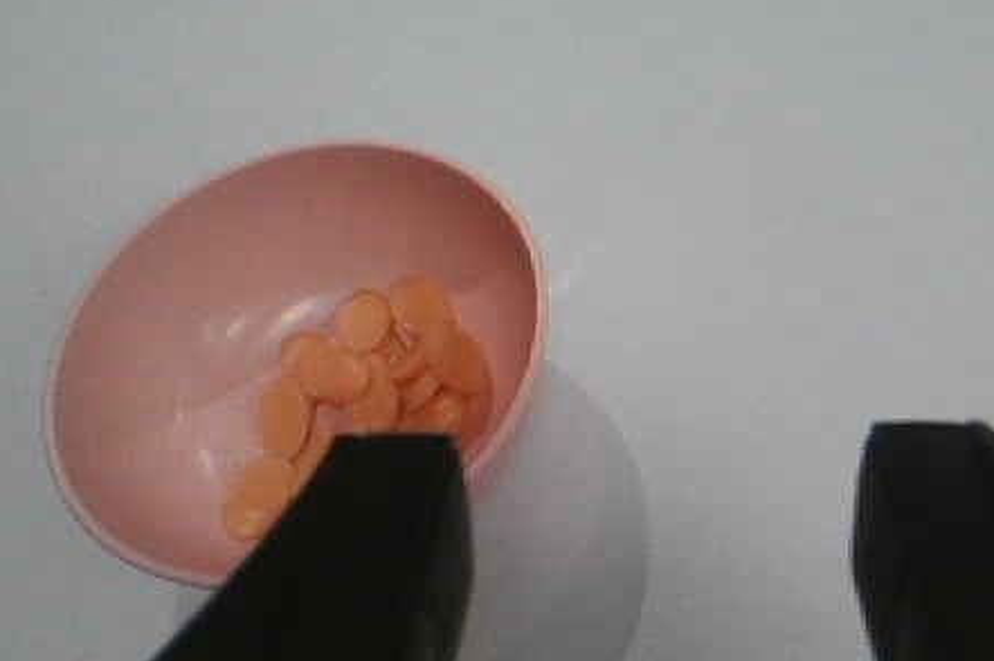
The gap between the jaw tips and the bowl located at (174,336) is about 25 cm.
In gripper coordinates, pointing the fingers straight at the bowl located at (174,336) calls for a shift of 14 cm to the left and 8 cm down.
